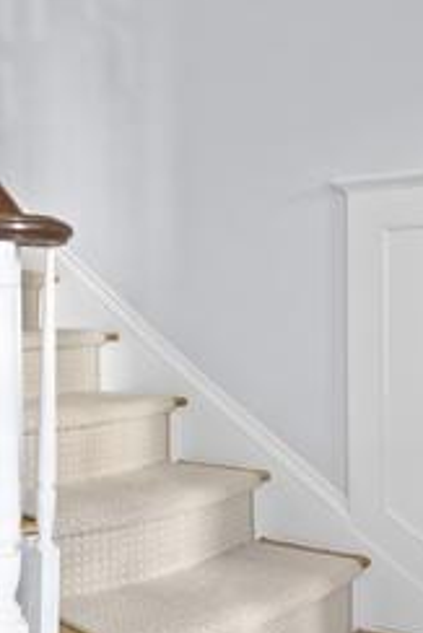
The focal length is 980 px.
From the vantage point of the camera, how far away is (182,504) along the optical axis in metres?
2.52

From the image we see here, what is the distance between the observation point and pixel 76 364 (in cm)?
316

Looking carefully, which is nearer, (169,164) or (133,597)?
(133,597)

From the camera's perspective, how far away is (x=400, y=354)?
8.74 ft

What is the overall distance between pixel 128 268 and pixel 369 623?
134 centimetres

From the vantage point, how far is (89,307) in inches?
132

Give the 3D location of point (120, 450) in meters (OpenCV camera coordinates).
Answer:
(-0.27, 0.39, 2.85)

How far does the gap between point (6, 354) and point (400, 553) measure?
4.44 feet

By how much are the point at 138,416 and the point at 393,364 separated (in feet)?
2.45

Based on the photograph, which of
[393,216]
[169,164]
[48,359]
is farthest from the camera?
[169,164]

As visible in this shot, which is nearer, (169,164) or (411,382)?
(411,382)

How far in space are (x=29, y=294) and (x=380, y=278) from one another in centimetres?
126

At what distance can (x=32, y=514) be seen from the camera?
217 cm

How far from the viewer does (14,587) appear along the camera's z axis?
1.85 metres

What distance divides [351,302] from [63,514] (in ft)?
3.24

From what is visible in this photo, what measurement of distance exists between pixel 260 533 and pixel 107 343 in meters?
0.81

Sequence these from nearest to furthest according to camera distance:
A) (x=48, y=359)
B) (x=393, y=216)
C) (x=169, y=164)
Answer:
(x=48, y=359)
(x=393, y=216)
(x=169, y=164)

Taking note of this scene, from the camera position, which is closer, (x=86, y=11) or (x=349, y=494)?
(x=349, y=494)

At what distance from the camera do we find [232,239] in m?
3.03

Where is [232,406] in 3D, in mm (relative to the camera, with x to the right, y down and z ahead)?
(59, 271, 3009)

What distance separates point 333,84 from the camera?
9.26 ft

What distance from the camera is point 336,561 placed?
8.79ft

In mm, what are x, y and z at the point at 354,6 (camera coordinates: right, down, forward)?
(393, -865, 2785)
